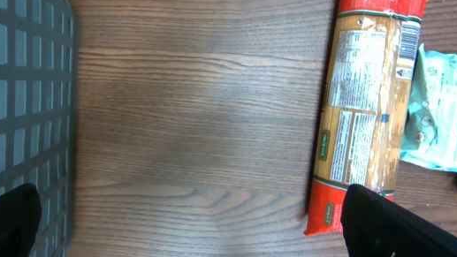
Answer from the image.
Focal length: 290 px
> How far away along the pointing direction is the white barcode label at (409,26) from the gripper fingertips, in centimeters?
22.2 cm
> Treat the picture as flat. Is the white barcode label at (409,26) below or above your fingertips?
Above
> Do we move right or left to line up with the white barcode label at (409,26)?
Right
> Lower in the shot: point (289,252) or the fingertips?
Point (289,252)
